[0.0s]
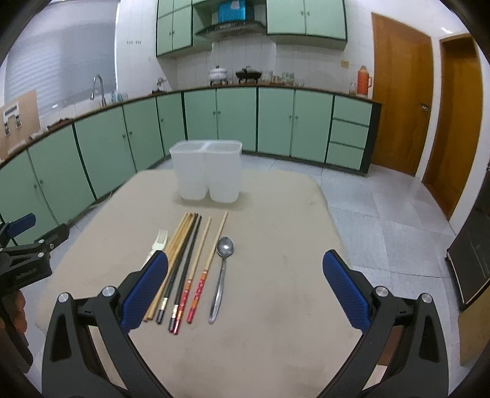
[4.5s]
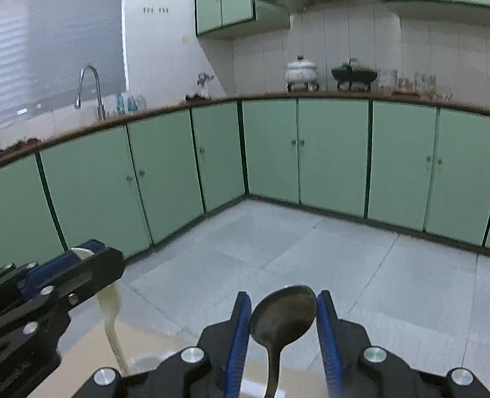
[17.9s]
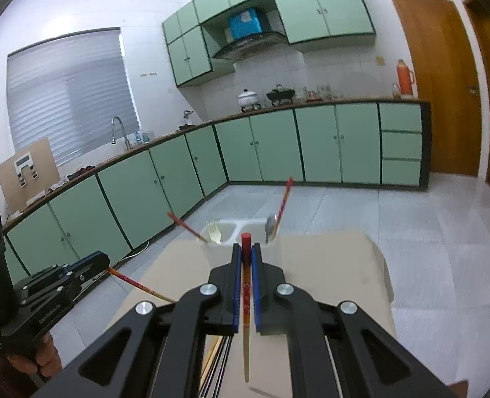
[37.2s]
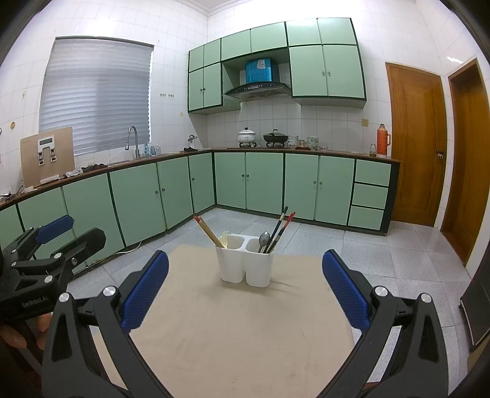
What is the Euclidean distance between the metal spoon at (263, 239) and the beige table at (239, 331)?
roughly 24.9 cm
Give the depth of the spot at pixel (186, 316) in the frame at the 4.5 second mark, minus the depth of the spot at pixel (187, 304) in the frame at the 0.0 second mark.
89.9 cm
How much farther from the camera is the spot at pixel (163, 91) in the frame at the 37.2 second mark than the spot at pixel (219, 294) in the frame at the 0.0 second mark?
178.1 cm
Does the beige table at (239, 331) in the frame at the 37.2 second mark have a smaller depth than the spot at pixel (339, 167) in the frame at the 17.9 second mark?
yes
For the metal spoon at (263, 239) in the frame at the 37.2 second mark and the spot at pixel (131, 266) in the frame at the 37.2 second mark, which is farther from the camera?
the spot at pixel (131, 266) in the frame at the 37.2 second mark
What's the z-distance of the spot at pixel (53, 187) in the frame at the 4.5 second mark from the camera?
roughly 117.8 cm
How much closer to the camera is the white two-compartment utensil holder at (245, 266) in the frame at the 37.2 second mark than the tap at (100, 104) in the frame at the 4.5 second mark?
117.3 cm
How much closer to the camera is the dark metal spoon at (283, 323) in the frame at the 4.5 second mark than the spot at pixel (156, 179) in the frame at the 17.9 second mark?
150.4 cm
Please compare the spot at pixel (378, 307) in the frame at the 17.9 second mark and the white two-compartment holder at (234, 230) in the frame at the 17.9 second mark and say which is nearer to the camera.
the spot at pixel (378, 307) in the frame at the 17.9 second mark
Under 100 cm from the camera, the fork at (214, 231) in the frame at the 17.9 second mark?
yes
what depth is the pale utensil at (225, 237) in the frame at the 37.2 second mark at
roughly 52.1 cm
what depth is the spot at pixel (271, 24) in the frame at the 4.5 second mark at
roughly 198.9 cm
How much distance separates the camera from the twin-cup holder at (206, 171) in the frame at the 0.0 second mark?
roughly 39.0 cm
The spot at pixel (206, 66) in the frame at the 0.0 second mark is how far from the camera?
roughly 210.2 cm
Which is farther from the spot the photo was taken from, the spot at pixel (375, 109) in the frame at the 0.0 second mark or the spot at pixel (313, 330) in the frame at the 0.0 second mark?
the spot at pixel (375, 109) in the frame at the 0.0 second mark
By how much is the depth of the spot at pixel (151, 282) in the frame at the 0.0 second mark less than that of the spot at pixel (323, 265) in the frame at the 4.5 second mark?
127.1 cm
